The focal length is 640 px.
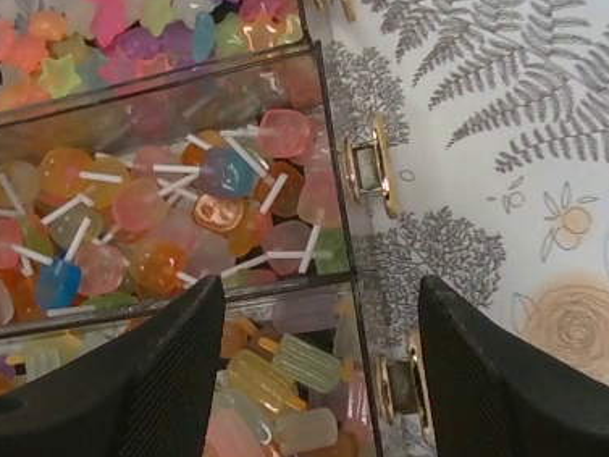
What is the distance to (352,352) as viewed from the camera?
0.840 feet

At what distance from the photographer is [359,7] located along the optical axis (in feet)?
0.91

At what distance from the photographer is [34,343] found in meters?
0.28

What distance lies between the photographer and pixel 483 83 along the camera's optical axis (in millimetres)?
261

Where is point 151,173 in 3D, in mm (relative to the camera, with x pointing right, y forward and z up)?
(-66, 278, 24)

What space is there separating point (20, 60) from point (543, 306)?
0.26 meters

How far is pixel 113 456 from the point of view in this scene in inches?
2.95

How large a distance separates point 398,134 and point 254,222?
7.1cm

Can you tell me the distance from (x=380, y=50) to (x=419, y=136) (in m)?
0.04

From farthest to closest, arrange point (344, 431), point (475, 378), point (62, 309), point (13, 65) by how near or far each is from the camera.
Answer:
point (13, 65), point (62, 309), point (344, 431), point (475, 378)

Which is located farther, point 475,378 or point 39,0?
point 39,0

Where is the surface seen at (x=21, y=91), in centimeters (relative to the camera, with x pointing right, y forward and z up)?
(-13.2, 29.9, 6.5)

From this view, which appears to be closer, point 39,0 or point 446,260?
point 446,260

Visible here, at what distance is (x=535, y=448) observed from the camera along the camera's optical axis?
0.213 ft

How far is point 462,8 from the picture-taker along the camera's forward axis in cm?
26.6

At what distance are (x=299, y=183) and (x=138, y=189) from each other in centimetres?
7.2

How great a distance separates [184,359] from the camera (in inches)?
4.25

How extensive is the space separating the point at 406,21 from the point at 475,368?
0.21 metres

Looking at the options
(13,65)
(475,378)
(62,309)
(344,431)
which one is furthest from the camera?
(13,65)

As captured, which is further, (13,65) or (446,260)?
(13,65)

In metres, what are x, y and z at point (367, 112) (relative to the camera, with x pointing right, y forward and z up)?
(0.027, 0.271, 0.050)

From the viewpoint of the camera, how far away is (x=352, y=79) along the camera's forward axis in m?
0.28

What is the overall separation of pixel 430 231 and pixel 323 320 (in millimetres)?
57
